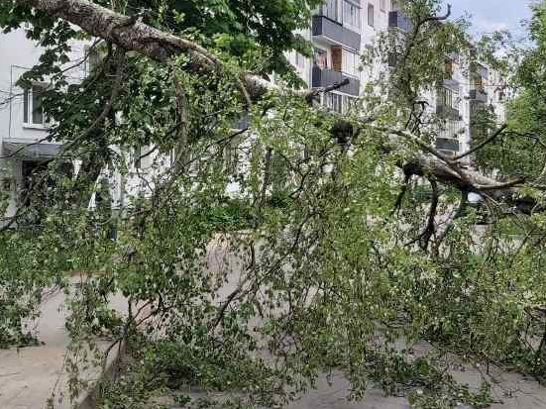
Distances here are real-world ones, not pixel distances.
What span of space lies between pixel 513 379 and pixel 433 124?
379cm

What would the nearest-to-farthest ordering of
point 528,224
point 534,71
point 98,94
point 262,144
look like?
point 262,144 → point 528,224 → point 98,94 → point 534,71

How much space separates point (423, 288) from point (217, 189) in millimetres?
1965

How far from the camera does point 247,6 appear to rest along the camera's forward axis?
16.0 metres

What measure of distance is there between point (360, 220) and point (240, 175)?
1116 mm

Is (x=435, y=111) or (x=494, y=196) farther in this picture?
(x=435, y=111)

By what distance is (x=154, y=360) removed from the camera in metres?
6.61

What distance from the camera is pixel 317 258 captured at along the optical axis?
5.82m

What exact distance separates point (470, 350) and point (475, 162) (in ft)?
13.3

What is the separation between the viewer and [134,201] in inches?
254

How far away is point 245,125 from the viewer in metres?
6.48

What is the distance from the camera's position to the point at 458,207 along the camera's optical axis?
25.4 ft

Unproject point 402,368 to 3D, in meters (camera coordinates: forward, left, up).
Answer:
(7.19, -1.12, -1.41)

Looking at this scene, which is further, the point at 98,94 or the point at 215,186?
the point at 98,94

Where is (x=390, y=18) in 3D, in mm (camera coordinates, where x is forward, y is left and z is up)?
(47396, -6825, 10781)

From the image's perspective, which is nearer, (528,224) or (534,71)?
(528,224)

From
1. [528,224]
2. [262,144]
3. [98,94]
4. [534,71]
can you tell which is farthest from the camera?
[534,71]

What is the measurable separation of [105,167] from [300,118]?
2.24 meters

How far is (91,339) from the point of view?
5.85 meters

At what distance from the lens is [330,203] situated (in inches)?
225

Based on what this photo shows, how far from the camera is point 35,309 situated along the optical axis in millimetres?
7209

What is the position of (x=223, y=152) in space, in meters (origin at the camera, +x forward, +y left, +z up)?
(6.40, 0.38, 0.41)

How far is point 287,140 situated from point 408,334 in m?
1.90
